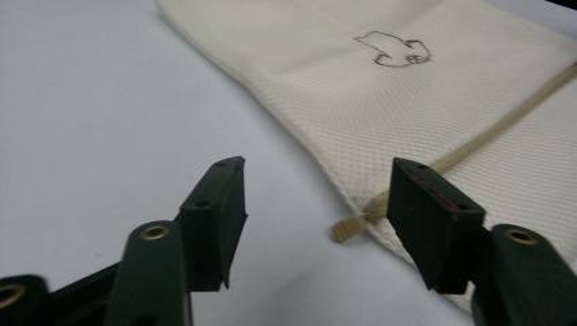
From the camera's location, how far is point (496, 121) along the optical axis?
22.4 cm

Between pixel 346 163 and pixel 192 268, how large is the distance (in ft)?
0.415

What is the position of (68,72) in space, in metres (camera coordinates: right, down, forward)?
(-0.167, -0.069, 0.222)

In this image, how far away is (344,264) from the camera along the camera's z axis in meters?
0.145

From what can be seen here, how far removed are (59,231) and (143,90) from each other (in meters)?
0.113

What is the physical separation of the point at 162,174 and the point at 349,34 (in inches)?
8.83

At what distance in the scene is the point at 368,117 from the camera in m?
0.214

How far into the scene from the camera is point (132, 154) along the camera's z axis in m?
0.178

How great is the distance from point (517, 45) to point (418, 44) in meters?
0.117

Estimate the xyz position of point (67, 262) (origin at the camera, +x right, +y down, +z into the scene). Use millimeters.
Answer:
(-102, 46, 135)

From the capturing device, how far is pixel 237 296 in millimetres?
131

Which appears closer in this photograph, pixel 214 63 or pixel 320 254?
pixel 320 254

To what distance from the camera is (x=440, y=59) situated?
27.7 cm

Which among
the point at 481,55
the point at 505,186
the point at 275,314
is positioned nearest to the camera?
the point at 275,314

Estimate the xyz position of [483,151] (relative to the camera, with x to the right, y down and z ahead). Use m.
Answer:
(0.136, -0.008, 0.205)

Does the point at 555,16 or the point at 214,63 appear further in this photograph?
the point at 555,16

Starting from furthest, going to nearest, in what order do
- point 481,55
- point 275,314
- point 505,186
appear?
1. point 481,55
2. point 505,186
3. point 275,314

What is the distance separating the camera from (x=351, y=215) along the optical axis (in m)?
0.164

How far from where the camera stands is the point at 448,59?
27.9 centimetres

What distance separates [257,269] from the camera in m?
0.140

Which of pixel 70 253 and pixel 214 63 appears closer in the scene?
pixel 70 253

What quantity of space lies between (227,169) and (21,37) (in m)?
0.280

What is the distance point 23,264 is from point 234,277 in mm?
95
